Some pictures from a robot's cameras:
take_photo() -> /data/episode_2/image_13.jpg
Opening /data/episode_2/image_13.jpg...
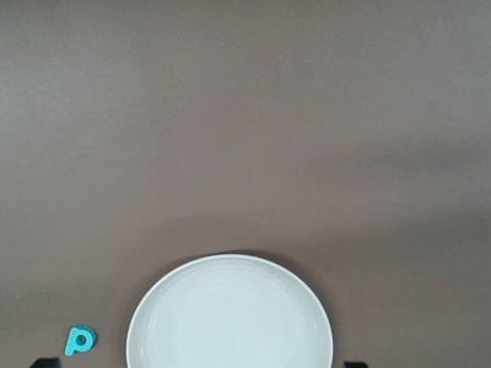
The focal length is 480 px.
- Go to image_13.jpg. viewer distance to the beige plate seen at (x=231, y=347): 18 inches
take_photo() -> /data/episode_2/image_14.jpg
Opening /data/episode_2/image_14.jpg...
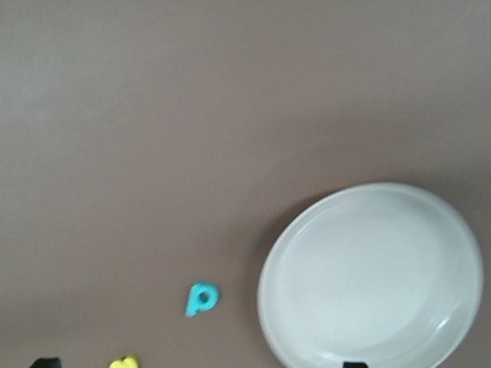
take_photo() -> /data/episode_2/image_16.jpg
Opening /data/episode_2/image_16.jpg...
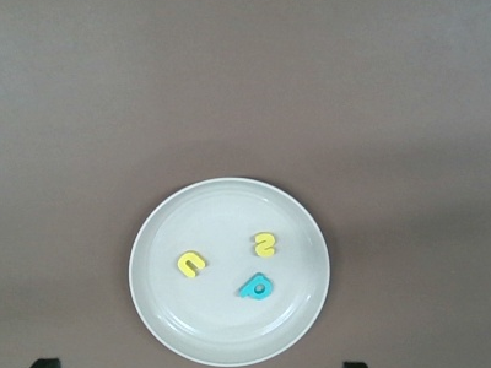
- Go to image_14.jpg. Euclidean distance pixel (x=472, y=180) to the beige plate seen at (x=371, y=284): 5 inches
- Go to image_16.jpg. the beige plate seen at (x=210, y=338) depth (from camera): 19 inches
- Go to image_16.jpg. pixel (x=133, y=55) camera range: 18 inches
